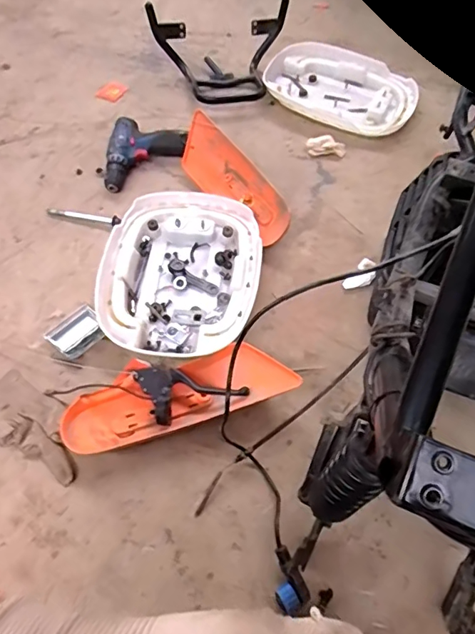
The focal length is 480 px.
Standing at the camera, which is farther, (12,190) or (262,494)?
(12,190)

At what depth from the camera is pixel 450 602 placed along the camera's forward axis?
0.607 meters

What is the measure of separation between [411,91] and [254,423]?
1012 mm

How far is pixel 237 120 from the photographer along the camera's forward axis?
1.203 m

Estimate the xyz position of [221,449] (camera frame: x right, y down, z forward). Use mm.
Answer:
(-24, 196, 714)

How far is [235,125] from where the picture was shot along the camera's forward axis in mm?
1193

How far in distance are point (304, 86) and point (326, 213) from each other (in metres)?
0.473

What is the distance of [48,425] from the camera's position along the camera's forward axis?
0.733 metres

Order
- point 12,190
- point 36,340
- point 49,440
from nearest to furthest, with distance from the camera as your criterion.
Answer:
1. point 49,440
2. point 36,340
3. point 12,190

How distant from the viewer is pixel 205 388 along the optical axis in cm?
74.8

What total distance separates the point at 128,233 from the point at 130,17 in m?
1.015

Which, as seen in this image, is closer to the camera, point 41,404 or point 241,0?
point 41,404

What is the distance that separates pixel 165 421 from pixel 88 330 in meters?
0.228

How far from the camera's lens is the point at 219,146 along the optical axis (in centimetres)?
104.8

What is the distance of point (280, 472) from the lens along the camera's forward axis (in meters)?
0.719

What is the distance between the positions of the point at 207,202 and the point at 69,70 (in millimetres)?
692

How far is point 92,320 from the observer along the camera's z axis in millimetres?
837

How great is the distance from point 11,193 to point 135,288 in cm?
40.5

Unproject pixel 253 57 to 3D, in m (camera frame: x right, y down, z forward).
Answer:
(0.045, -0.723, 1.347)

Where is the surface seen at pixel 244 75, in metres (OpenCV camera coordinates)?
(0.020, -0.646, 1.292)

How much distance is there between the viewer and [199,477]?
2.290 ft

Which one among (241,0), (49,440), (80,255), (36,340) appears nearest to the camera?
(49,440)

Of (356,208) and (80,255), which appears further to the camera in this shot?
(356,208)
